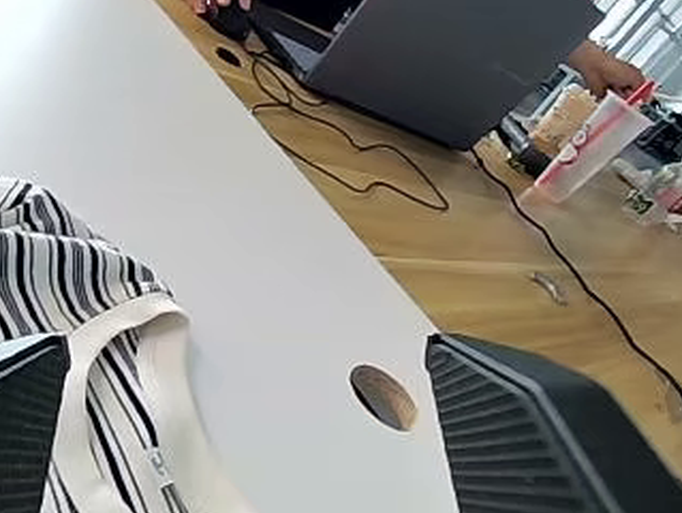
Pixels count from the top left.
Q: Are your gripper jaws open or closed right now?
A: My gripper is open, with a wide gap between its two dark ridged jaws.
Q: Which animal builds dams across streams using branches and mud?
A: The beaver
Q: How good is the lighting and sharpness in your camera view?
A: The scene is brightly lit, with a washed-out white tabletop and a slightly soft, grainy image.
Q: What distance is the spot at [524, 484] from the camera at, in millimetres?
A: 74 millimetres
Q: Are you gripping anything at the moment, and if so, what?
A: No, I don't appear to be gripping anything, though a striped garment lies by my left jaw.
